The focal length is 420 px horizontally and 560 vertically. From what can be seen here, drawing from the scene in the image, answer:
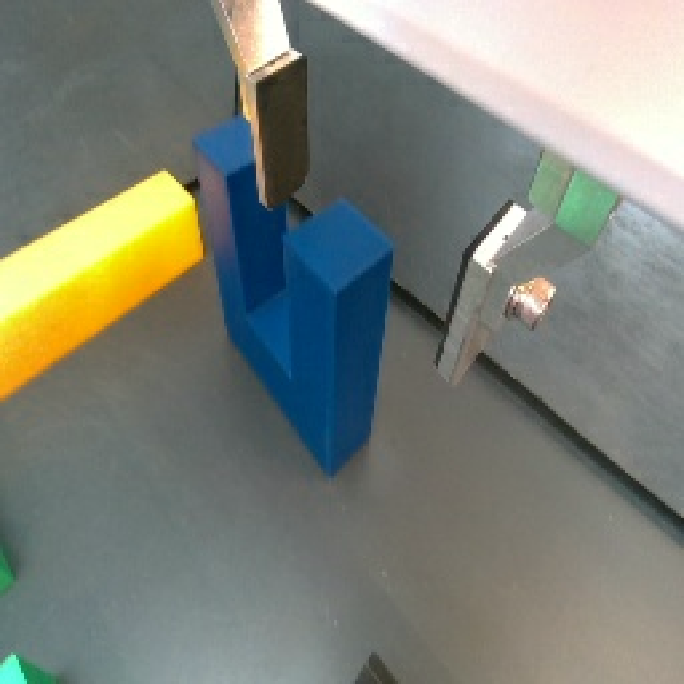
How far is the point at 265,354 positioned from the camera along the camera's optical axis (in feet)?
0.726

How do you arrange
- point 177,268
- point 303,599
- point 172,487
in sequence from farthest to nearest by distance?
point 177,268 → point 172,487 → point 303,599

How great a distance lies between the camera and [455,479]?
0.220 meters

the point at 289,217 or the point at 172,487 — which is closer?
the point at 172,487

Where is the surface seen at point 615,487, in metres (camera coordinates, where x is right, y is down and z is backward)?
(0.150, 0.057, -0.221)

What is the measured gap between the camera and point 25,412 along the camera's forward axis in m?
0.232

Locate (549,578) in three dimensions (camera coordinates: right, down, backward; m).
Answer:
(0.101, 0.083, -0.196)

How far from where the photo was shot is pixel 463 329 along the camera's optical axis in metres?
0.123

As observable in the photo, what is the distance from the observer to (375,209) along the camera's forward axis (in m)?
0.295

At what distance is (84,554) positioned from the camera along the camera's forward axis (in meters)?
0.194

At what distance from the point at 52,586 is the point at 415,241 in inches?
9.52

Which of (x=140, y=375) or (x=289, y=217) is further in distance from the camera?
(x=289, y=217)

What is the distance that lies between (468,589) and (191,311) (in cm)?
20.4

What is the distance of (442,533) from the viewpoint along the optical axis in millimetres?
205

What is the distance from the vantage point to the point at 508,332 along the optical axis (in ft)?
0.804

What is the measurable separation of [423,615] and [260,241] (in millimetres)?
152

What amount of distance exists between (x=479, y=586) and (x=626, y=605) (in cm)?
6.7

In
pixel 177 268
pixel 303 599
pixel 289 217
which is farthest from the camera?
pixel 289 217

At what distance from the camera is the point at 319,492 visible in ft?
0.701

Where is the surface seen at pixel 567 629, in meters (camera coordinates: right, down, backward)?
(0.104, 0.095, -0.185)

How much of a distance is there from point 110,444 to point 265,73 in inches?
6.57

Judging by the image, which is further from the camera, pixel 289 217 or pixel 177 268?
pixel 289 217

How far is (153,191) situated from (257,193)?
0.400 ft
